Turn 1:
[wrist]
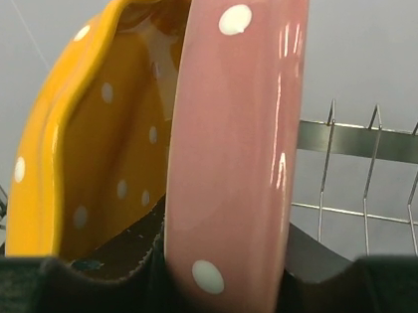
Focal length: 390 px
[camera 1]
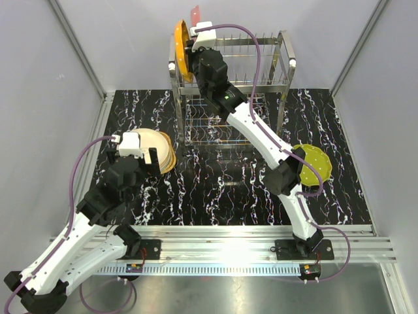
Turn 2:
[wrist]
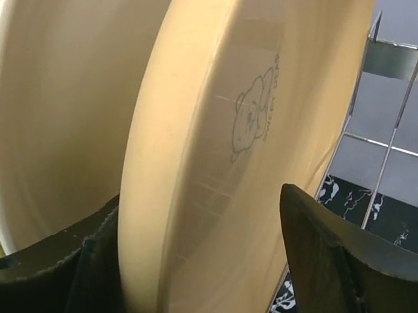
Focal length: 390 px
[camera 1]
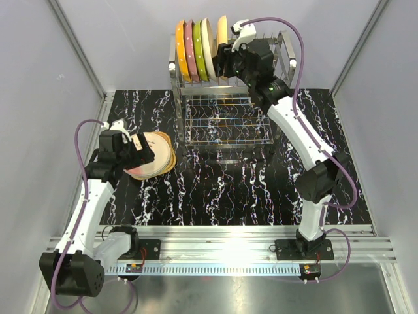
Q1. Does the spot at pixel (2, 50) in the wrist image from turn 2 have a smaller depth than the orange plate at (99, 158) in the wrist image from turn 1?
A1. Yes.

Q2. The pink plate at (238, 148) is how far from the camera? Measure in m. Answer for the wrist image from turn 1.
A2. 0.072

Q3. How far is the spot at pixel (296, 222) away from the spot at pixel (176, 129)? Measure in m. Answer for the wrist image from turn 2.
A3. 0.062

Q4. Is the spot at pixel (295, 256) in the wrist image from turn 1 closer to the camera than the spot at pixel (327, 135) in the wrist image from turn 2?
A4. Yes.

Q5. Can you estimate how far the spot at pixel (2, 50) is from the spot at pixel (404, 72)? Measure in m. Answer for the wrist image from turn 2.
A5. 0.236

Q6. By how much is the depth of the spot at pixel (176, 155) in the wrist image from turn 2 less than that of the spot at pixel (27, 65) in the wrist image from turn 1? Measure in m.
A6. 0.415

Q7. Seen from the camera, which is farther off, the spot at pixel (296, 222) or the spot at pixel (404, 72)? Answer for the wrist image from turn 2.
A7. spot at pixel (404, 72)

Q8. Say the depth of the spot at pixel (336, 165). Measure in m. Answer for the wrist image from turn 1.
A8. 0.467

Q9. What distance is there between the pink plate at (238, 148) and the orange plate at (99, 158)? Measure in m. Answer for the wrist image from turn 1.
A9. 0.054

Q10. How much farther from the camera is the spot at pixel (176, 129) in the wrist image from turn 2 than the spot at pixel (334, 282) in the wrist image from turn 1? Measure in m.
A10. 0.034

